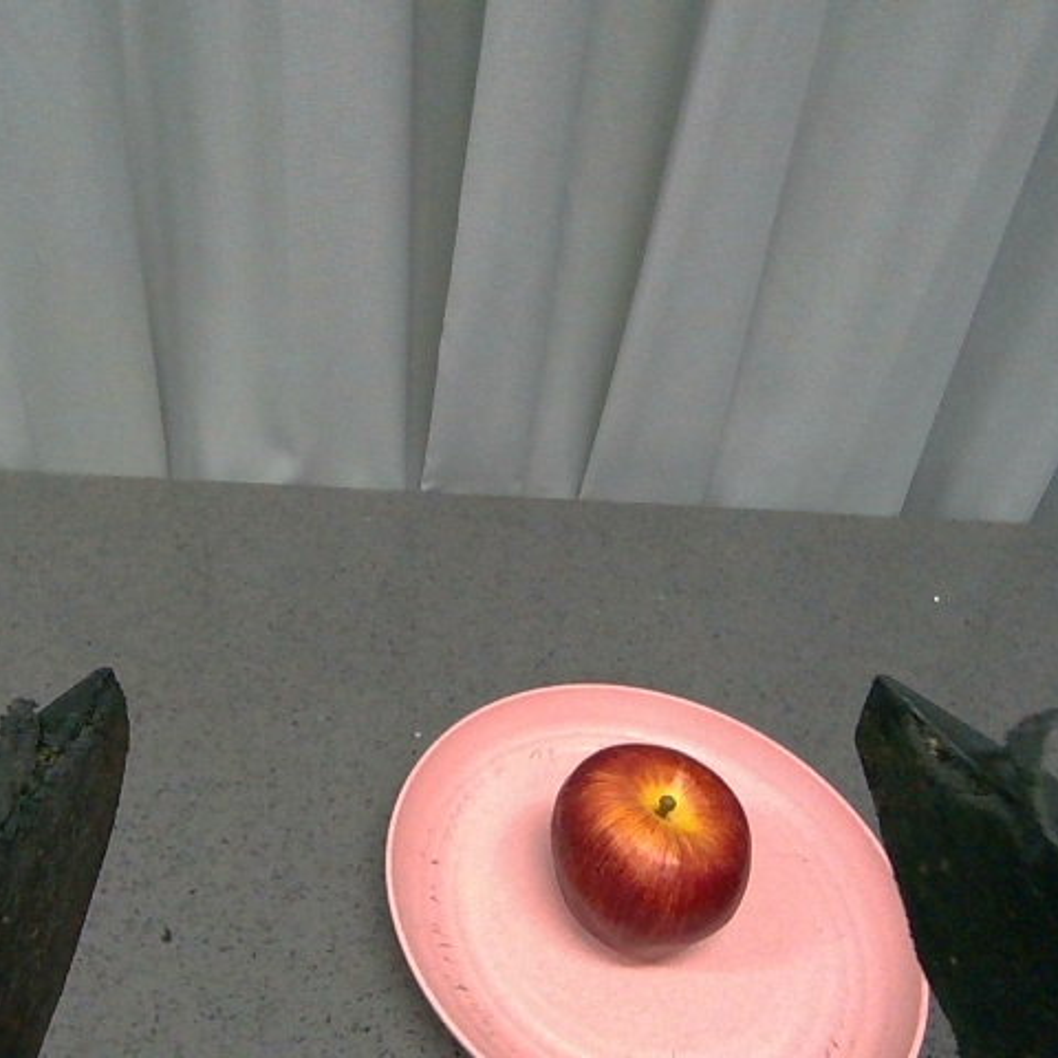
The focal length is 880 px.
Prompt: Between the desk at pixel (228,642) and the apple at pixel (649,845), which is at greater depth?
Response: the desk

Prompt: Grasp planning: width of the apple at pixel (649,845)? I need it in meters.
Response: 0.077 m

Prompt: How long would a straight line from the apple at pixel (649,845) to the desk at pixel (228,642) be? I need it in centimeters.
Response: 28.4 cm

